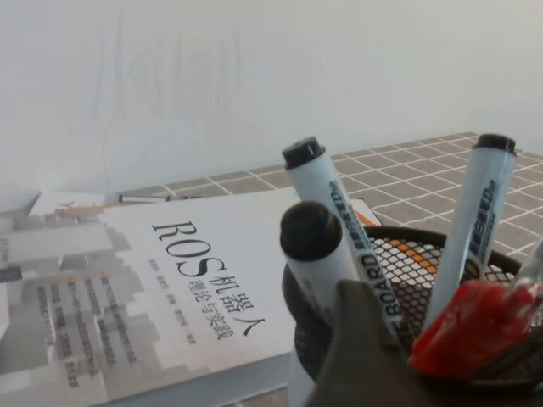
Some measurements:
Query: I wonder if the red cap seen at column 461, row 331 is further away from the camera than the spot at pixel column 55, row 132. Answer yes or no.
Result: No.
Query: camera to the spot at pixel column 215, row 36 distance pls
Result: Maybe 18.8 inches.
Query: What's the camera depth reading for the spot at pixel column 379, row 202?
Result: Roughly 19.3 inches from the viewpoint.
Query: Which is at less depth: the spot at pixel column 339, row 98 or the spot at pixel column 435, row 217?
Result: Closer: the spot at pixel column 435, row 217
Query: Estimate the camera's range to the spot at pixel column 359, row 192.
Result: The spot at pixel column 359, row 192 sits about 20.1 inches away.
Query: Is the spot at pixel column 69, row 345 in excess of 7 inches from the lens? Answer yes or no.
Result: Yes.
